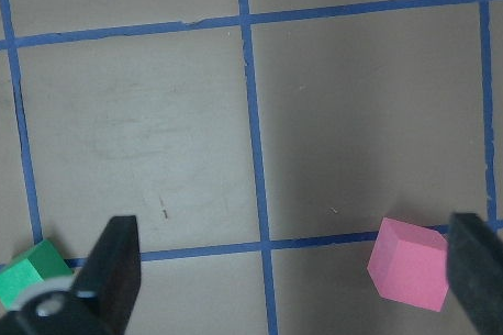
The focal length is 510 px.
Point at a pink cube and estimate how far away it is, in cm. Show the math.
Pixel: (409, 264)
Edge pixels: (401, 302), (420, 226)
Span in pixels = sqrt((420 - 401)^2 + (302 - 226)^2) = 78 px
True span ≈ 7.5 cm
Distance from the camera = focal length * true span / span in pixels = 510 * 7.5 / 78 = 49.0 cm
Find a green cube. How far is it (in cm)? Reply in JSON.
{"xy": [28, 272], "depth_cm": 49.4}
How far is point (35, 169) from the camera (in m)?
0.528
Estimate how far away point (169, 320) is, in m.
0.546
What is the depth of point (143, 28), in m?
0.511
